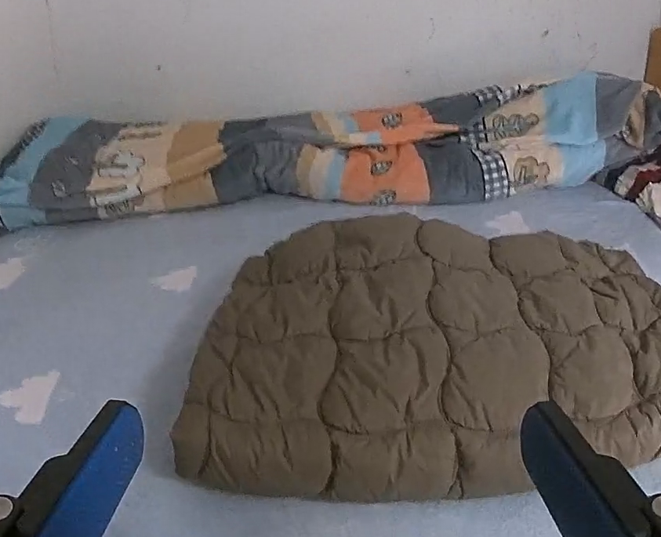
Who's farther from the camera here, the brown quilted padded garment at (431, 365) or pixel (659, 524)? the brown quilted padded garment at (431, 365)
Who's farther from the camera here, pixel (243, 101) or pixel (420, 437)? pixel (243, 101)
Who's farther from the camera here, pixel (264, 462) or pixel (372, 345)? pixel (372, 345)
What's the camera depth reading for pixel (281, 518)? about 38.3 centimeters
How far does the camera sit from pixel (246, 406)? about 38.5 centimeters
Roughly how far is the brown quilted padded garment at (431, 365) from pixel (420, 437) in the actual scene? about 6.7 centimeters
